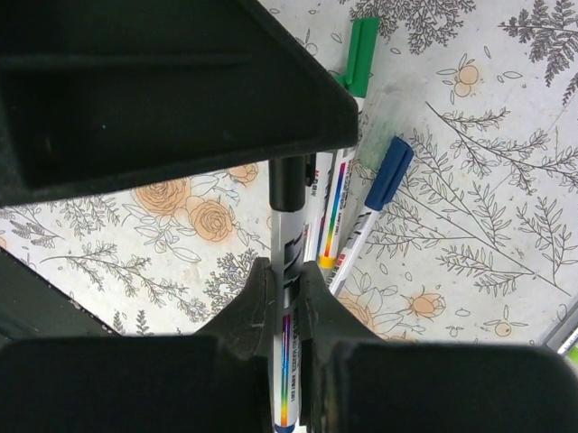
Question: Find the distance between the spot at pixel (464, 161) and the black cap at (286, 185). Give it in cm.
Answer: 14.4 centimeters

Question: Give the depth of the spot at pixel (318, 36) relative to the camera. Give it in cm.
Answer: 21.6 centimeters

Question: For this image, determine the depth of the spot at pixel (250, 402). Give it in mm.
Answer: 53 millimeters

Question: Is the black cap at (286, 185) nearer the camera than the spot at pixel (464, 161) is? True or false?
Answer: true

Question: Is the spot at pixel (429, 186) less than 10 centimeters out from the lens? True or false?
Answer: false

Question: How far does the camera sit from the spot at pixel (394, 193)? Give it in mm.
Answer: 217 millimeters

